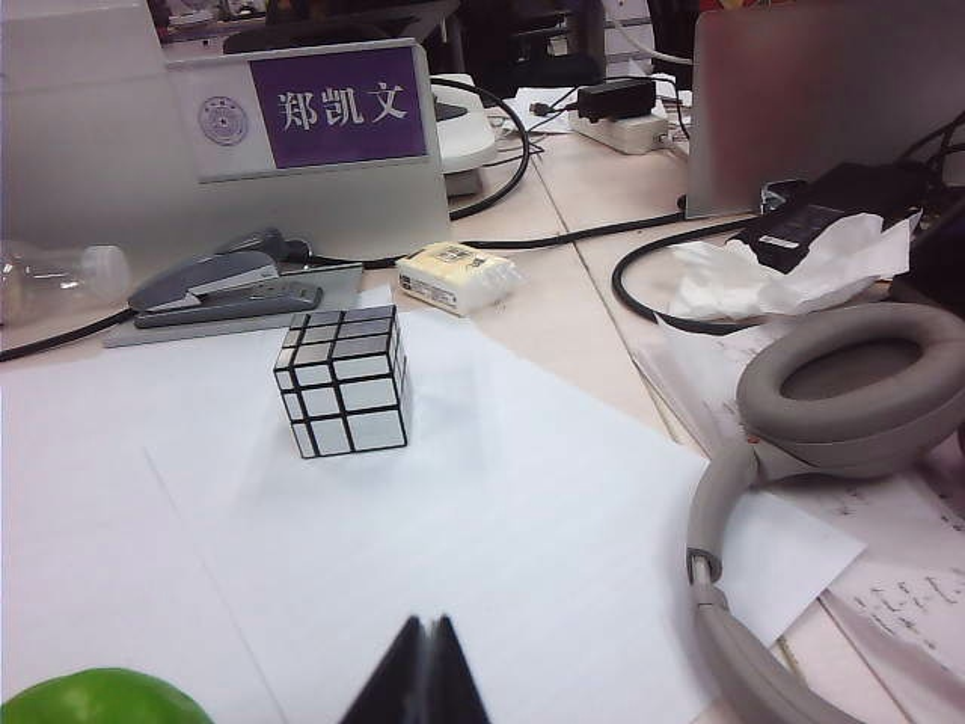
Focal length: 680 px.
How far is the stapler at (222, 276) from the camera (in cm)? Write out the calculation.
Physical size ≈ 5.3 cm
Endpoints: (220, 247), (227, 319)
Size in pixels = √((227 − 220)² + (319 − 247)²) = 72 px
Depth = focal length × physical size ÷ size in pixels = 680 × 5.3 ÷ 72 = 50.1 cm
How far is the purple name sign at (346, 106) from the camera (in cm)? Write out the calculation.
Physical size ≈ 11.8 cm
Endpoints: (263, 115), (418, 100)
Size in pixels = √((418 − 263)² + (115 − 100)²) = 156 px
Depth = focal length × physical size ÷ size in pixels = 680 × 11.8 ÷ 156 = 51.4 cm
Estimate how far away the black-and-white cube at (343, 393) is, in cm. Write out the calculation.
Physical size ≈ 7.7 cm
Endpoints: (334, 311), (351, 451)
Size in pixels = √((351 − 334)² + (451 − 311)²) = 141 px
Depth = focal length × physical size ÷ size in pixels = 680 × 7.7 ÷ 141 = 37.1 cm
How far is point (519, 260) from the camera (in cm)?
56.7
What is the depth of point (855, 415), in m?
0.275
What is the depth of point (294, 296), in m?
0.516
